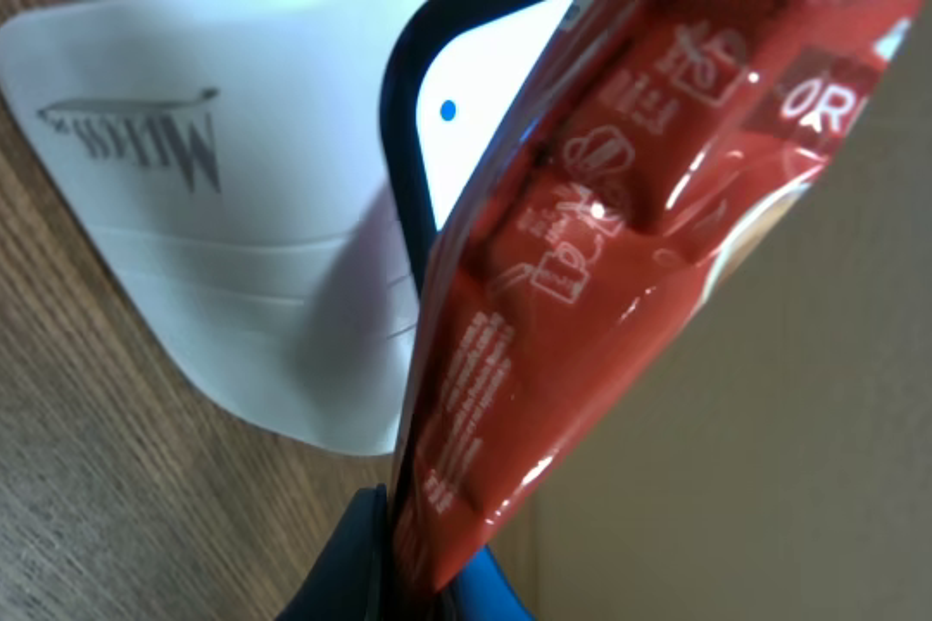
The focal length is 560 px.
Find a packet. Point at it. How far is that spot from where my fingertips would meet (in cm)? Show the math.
Where the fingertips would meet: pixel (407, 514), depth ≈ 9.5 cm
Packet: pixel (692, 100), depth ≈ 5.3 cm
Forward = object depth - fingertip depth = 5.3 - 9.5 = -4.2 cm
Right of the fingertips ≈ 2.7 cm
Down from the fingertips ≈ -5.5 cm
Straight-line distance = sqrt(forward^2 + right^2 + down^2) = sqrt((-4.2)^2 + 2.7^2 + (-5.5)^2) = 7.4 cm
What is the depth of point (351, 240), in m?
0.08
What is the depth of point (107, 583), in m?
0.14
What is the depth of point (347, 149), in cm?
7.2
